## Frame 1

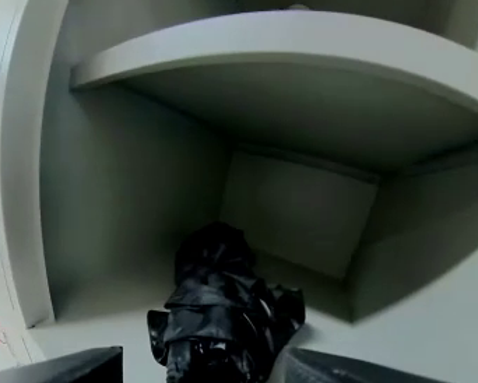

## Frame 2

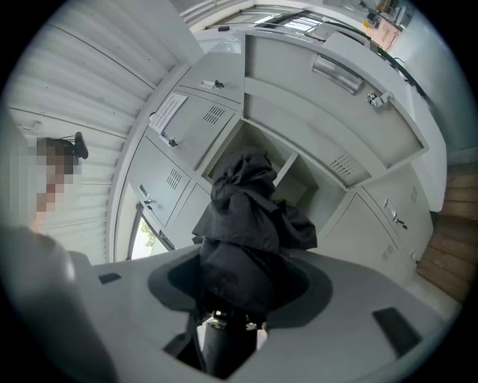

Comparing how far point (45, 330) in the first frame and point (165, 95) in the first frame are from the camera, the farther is point (165, 95) in the first frame.
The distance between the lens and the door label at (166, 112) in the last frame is 42.1 centimeters.
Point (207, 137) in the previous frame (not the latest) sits 35.7 centimeters from the camera.
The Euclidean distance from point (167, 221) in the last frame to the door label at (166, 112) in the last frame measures 50.5 centimeters.
